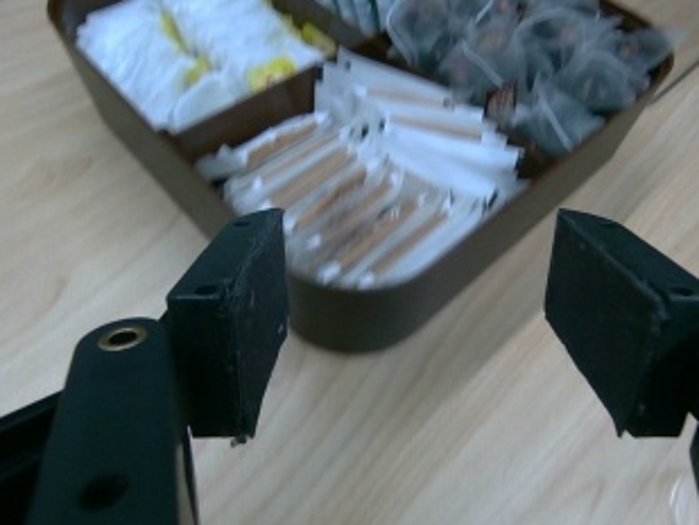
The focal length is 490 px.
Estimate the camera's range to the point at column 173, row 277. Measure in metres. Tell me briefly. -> 0.242 metres, roughly.
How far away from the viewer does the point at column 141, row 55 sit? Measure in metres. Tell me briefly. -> Around 0.268 metres.
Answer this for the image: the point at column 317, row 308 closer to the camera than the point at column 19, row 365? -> yes
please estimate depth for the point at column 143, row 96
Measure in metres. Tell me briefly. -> About 0.255 metres from the camera.
